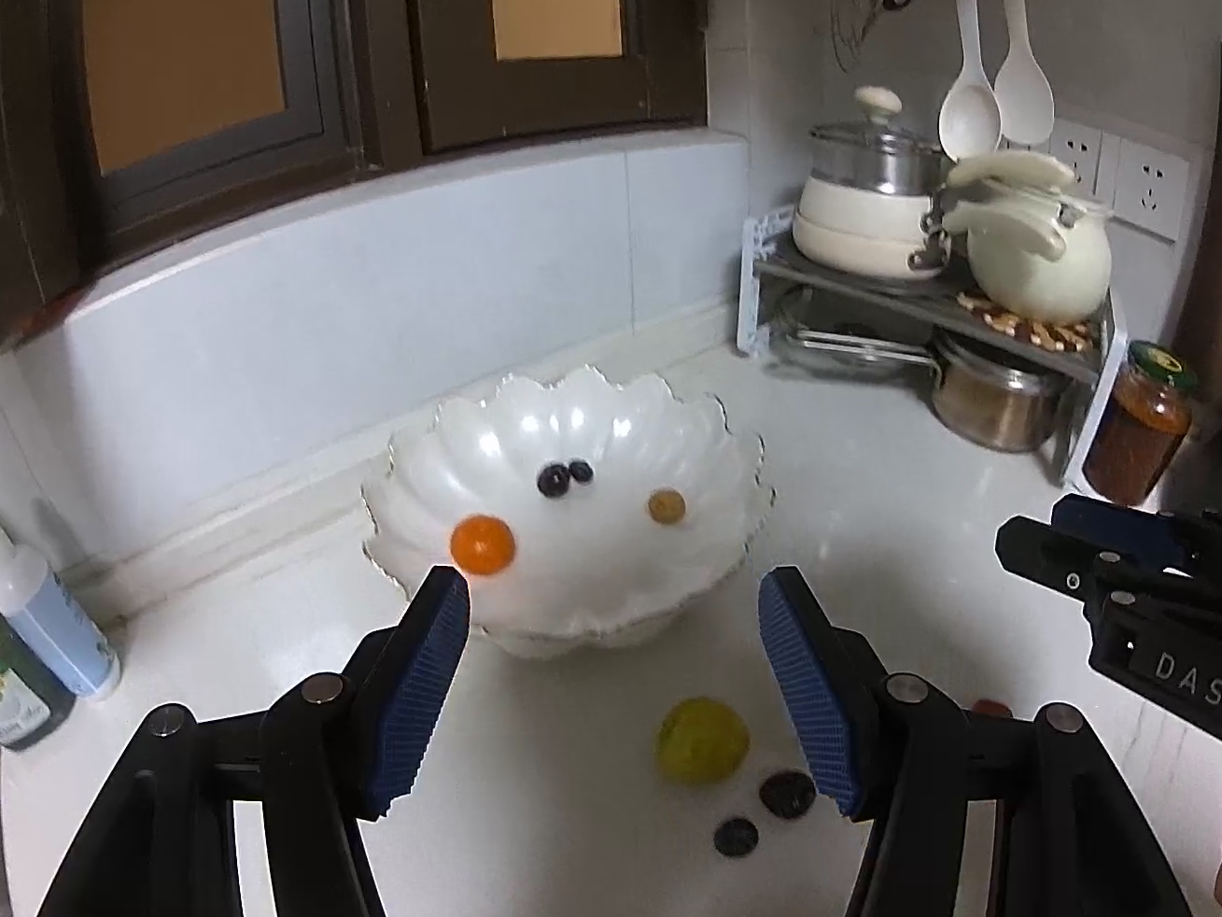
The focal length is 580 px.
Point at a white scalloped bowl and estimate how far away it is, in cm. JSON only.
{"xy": [596, 571], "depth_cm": 38.5}
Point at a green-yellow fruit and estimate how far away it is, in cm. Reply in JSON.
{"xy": [700, 740], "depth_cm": 24.4}
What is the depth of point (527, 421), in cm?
48.5
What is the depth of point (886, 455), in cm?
48.7
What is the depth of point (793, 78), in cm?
57.8
